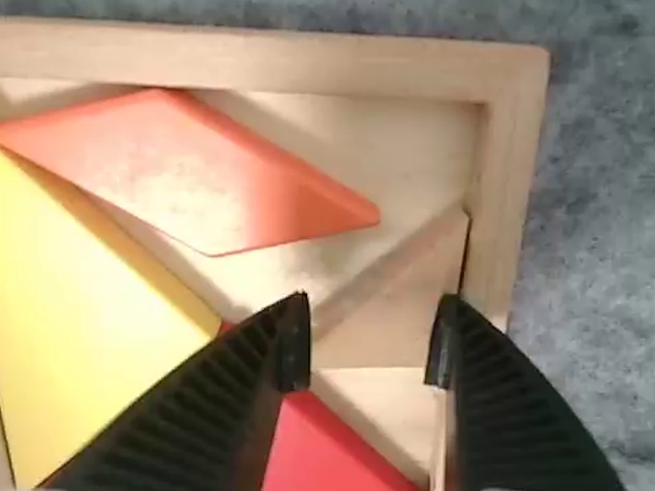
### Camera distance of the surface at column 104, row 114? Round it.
The camera is 4 inches from the surface at column 104, row 114.

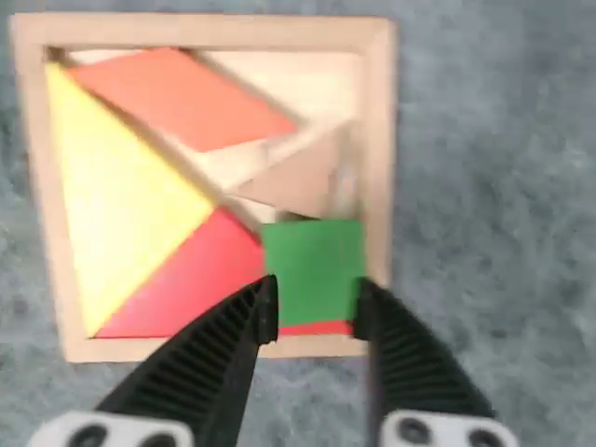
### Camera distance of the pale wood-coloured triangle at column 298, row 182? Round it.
The camera is 6 inches from the pale wood-coloured triangle at column 298, row 182.

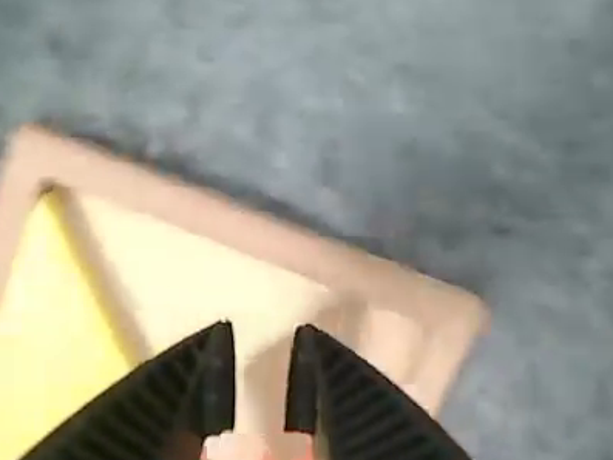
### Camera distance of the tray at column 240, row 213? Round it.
The camera is 7 inches from the tray at column 240, row 213.

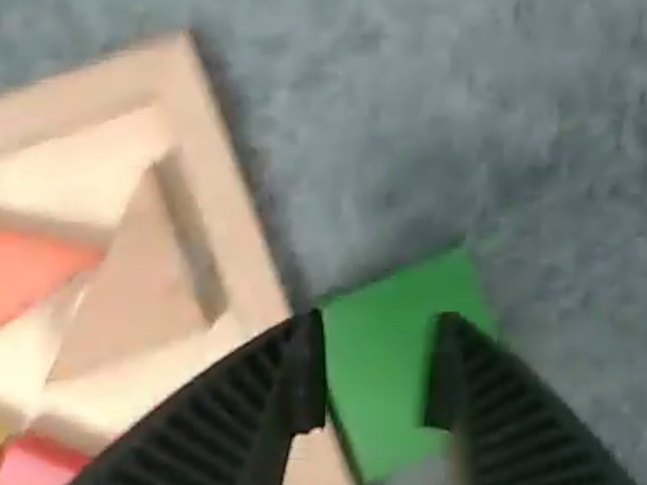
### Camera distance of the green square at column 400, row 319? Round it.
The camera is 6 inches from the green square at column 400, row 319.

